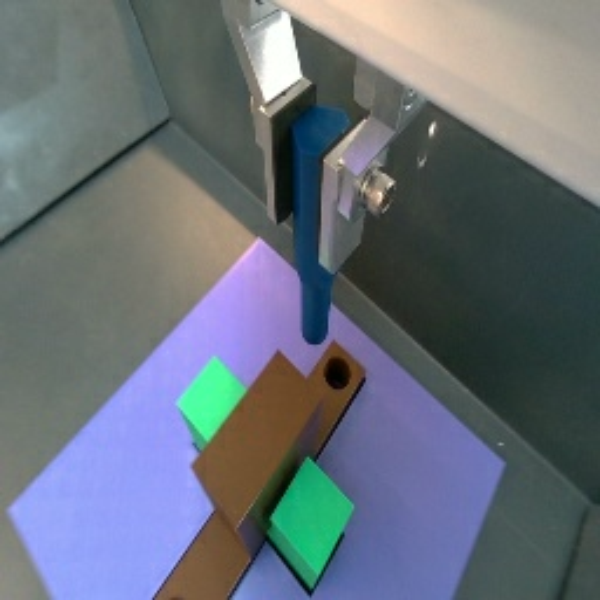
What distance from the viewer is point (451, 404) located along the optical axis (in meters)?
0.32

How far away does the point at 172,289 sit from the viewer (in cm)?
36.7

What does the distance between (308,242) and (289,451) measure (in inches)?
2.89

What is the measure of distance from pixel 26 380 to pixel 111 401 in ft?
0.41

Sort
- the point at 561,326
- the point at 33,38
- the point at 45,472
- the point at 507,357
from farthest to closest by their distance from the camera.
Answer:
1. the point at 33,38
2. the point at 507,357
3. the point at 561,326
4. the point at 45,472

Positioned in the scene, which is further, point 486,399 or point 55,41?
point 55,41

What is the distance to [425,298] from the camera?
0.33 meters

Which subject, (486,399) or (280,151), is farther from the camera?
(486,399)

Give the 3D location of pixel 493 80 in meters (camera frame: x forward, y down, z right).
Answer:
(0.063, -0.029, 0.035)

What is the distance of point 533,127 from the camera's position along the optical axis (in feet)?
0.20

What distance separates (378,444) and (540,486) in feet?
0.50

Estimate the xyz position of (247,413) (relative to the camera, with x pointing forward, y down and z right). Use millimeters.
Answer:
(174, 41, -22)

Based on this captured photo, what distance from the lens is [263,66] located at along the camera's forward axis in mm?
120

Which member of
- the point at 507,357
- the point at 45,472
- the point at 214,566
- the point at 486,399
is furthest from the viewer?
the point at 486,399

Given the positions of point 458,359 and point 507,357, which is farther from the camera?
point 458,359

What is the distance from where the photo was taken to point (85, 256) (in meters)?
0.38

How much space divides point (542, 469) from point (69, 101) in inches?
21.79

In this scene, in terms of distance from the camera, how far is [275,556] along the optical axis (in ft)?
0.72

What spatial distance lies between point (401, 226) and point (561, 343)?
0.441 feet

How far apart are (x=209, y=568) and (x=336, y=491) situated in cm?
8.4

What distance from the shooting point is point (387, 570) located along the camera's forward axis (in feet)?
0.71

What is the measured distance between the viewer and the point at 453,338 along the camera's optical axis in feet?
1.05

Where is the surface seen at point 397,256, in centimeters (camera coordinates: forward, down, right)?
(33.0, -2.9, 9.4)
